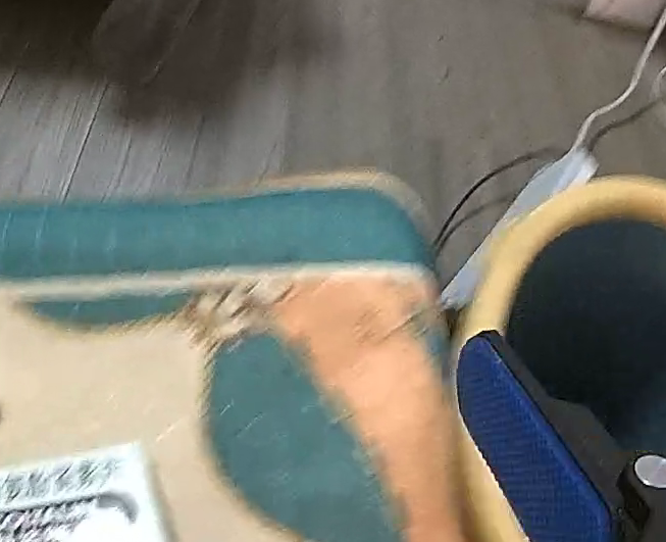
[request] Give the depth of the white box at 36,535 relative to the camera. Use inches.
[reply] 8.3 inches
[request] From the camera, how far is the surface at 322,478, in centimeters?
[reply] 26.2 centimeters
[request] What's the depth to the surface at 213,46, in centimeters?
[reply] 70.9 centimeters
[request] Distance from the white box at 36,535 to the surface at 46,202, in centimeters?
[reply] 17.1 centimeters
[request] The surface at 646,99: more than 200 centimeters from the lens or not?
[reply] No
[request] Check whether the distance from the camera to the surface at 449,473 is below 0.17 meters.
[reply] No
